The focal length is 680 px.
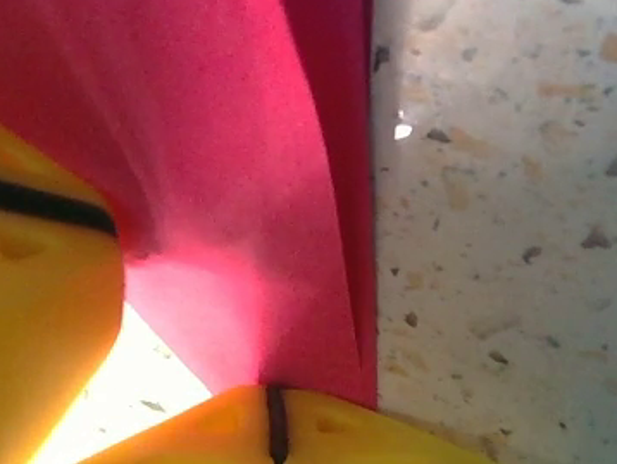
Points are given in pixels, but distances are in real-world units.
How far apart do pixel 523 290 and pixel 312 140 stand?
0.025 meters

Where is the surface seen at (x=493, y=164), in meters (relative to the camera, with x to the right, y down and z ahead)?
(0.017, -0.006, 0.062)

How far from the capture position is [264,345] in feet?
0.289

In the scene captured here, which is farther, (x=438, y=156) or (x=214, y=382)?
(x=214, y=382)

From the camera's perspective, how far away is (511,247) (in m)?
0.066

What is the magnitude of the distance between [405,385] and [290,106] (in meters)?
0.036

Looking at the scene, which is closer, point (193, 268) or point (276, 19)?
point (276, 19)

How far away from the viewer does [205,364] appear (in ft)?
0.318

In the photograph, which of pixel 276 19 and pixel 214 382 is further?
pixel 214 382

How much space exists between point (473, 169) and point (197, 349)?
1.97 inches

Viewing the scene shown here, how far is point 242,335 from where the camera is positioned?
8.9cm

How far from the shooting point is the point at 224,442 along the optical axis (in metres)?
0.075

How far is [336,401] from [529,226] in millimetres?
36

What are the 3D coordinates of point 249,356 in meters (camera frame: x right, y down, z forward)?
(-0.008, 0.016, 0.090)

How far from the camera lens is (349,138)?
0.217 ft

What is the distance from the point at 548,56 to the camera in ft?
0.180

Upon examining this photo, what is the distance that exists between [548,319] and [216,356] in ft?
0.150

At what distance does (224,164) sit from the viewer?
2.92 inches

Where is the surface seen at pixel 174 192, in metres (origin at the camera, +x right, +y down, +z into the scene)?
(-0.016, -0.005, 0.081)

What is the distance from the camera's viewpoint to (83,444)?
0.437 ft
